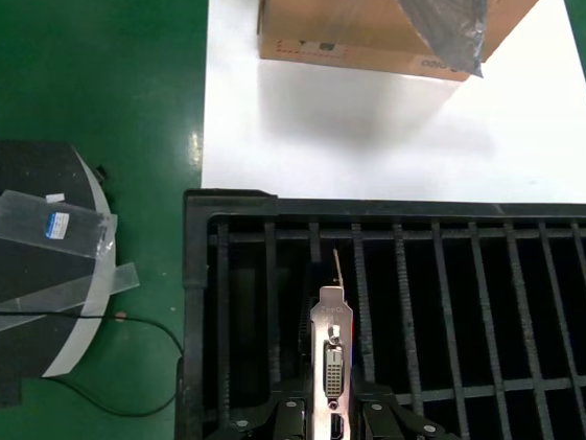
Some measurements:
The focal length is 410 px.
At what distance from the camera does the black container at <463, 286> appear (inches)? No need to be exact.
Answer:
16
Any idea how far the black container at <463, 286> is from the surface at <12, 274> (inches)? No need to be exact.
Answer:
34
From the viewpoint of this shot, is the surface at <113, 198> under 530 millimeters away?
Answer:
Nope
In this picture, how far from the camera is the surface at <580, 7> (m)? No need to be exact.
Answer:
1.71
